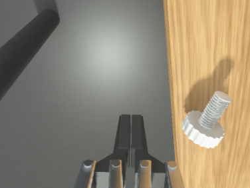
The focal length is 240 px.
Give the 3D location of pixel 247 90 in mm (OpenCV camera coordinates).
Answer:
(121, -3, 228)

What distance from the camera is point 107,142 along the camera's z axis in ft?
4.937

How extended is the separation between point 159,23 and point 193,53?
0.925 metres

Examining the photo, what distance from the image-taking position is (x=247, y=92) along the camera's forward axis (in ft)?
0.752

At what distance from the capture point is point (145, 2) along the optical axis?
1.025 metres

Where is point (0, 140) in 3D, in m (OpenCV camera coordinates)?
(-0.762, 0.280, 1.489)

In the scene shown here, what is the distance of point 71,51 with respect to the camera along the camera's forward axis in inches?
45.49

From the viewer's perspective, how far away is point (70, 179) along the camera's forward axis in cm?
170.1

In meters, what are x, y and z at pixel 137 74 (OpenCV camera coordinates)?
(0.065, -0.101, 1.232)

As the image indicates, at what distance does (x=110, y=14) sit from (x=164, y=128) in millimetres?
758

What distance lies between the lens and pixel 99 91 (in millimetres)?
1290

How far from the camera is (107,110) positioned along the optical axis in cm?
136.3

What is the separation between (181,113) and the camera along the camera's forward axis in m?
0.244

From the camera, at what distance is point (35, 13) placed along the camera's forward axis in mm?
1053
